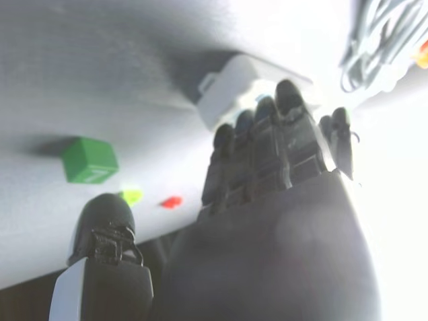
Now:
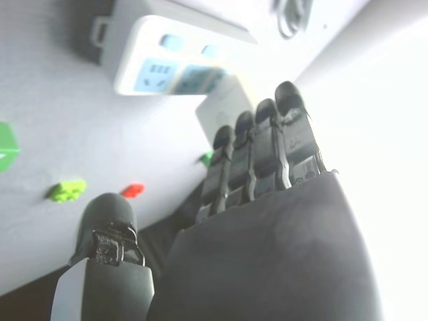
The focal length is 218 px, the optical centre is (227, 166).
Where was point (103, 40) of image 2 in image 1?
[207, 89]
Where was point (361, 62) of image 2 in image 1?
[405, 114]
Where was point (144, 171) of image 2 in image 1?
[186, 187]
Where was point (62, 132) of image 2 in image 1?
[143, 152]
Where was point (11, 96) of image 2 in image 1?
[122, 124]
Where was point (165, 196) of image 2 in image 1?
[193, 209]
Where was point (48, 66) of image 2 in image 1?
[159, 104]
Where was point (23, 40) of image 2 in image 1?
[151, 86]
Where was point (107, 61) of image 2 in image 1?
[205, 106]
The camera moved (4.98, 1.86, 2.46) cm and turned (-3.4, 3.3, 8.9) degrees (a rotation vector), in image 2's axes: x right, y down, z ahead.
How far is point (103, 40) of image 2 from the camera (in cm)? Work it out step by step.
Match in image 1: (207, 89)
Lens distortion: small
Corrected for the turn = (207, 89) rotated by (3.4, -3.3, -8.9) degrees = (181, 79)
Disparity in x = 181 - 103 = 78 px
Pixels from centre = 181 - 227 = -46 px
Depth = (focal length * move right - pixels from centre * move ahead) / disparity = (218 * 4.98 - (-46) * 2.46) / 78 = (1085.64 - (-113.16)) / 78 = 1198.8 / 78 = 15.4 cm
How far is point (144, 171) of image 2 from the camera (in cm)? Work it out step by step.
Match in image 1: (186, 187)
Lens distortion: small
Corrected for the turn = (186, 187) rotated by (3.4, -3.3, -8.9) degrees = (176, 181)
Disparity in x = 176 - 144 = 32 px
Pixels from centre = 176 - 227 = -51 px
Depth = (focal length * move right - pixels from centre * move ahead) / disparity = (218 * 4.98 - (-51) * 2.46) / 32 = (1085.64 - (-125.46)) / 32 = 1211.1 / 32 = 37.8 cm
